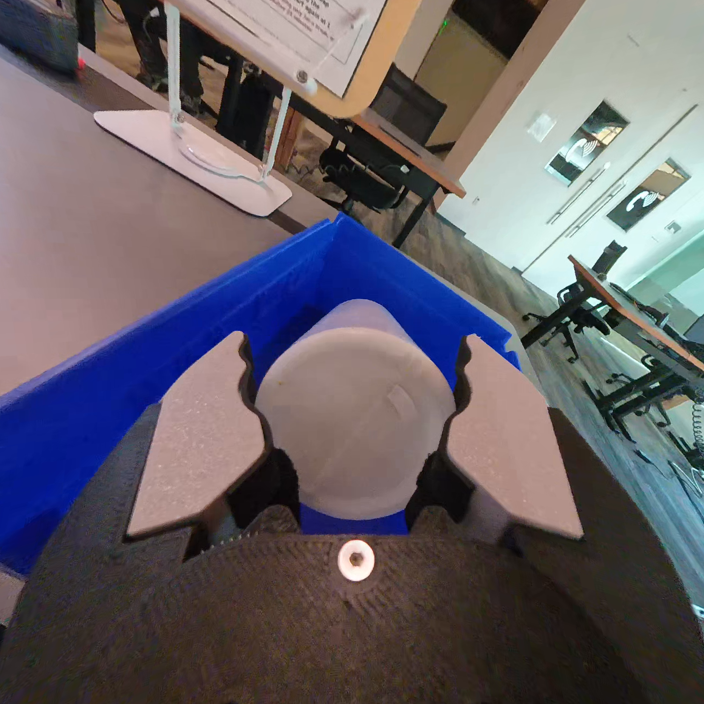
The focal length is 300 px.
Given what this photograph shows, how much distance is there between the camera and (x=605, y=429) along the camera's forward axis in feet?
7.902

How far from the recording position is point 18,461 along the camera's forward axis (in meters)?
0.091

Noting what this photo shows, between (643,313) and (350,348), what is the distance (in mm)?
2708

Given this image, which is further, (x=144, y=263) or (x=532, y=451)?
(x=144, y=263)

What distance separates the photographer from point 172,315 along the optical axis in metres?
0.125

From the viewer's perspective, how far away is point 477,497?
0.211ft

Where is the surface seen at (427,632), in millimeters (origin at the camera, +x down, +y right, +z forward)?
(39, 11, 43)

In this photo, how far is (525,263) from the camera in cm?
453.2

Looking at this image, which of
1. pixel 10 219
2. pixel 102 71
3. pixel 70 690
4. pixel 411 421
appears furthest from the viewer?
pixel 102 71

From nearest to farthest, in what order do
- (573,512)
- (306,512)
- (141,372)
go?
(573,512), (141,372), (306,512)

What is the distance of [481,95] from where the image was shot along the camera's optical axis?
4940 mm

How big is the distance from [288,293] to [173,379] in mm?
127

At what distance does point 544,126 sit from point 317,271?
4755mm

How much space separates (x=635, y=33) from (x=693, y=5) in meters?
0.432

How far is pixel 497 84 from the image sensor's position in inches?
171.15

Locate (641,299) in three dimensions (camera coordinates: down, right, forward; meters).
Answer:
(-0.748, 4.117, 4.251)

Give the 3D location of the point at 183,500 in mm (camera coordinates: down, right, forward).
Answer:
(30, -34, 63)

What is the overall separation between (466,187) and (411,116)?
99.79 inches

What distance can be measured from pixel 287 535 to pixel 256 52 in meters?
0.461

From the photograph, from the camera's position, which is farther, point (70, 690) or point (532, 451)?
point (532, 451)

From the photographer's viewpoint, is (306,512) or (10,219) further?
(10,219)

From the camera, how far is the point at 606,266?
2.600m

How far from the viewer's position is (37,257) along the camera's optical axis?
221 mm
